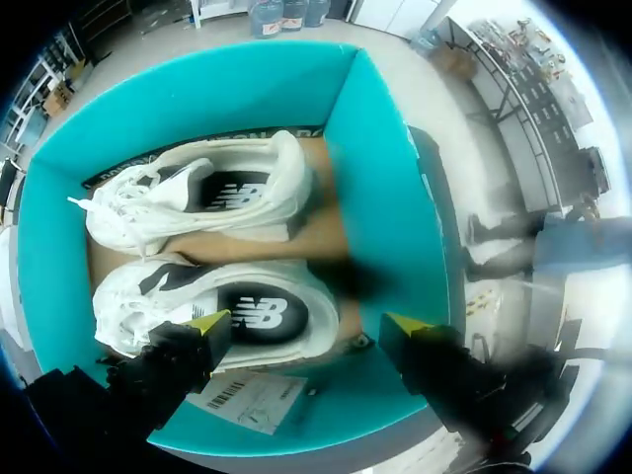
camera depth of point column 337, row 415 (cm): 10.9
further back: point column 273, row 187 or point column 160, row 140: point column 160, row 140
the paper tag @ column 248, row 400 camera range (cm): 13.0
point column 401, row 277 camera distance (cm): 14.8
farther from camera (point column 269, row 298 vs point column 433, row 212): point column 269, row 298
